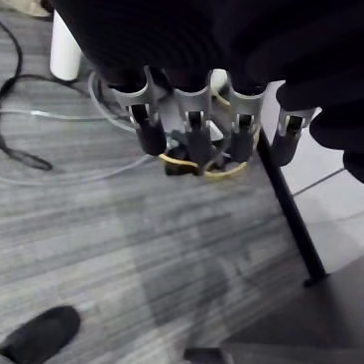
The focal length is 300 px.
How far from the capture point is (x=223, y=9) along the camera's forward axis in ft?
0.207

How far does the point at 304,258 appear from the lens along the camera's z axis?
0.834 meters

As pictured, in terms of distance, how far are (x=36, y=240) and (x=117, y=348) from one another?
0.264m

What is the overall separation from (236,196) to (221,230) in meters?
0.121

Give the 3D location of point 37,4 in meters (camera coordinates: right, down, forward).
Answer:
(-0.321, -0.402, 0.802)

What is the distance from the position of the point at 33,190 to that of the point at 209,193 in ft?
1.316

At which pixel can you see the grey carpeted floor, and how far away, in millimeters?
(62, 251), 647 millimeters

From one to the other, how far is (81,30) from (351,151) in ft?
0.249

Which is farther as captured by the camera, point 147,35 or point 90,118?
point 90,118

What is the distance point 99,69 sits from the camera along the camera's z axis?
0.355 feet

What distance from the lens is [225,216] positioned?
81.6 centimetres

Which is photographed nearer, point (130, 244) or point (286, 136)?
point (286, 136)

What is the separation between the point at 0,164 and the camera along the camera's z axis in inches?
26.71

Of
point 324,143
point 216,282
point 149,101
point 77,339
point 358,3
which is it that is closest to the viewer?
point 358,3

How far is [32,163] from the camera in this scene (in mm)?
700

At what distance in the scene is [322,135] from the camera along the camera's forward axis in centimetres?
6.9

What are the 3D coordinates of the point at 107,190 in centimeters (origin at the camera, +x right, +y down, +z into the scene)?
(-16.5, 2.3, 73.1)

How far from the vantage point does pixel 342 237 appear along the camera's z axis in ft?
2.323
